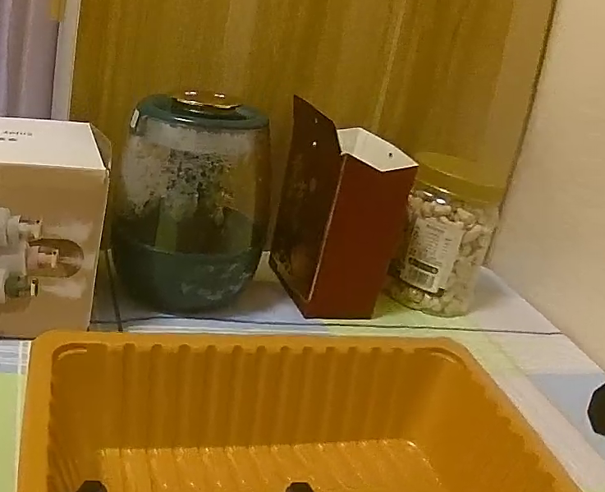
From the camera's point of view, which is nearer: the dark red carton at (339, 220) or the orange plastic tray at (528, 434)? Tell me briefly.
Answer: The orange plastic tray.
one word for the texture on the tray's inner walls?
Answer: ribbed
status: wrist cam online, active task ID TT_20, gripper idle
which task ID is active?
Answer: TT_20
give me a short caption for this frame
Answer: Empty tray in front of assorted containers
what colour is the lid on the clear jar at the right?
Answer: yellow
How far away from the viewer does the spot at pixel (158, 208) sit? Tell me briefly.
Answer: Roughly 0.441 meters from the viewpoint.
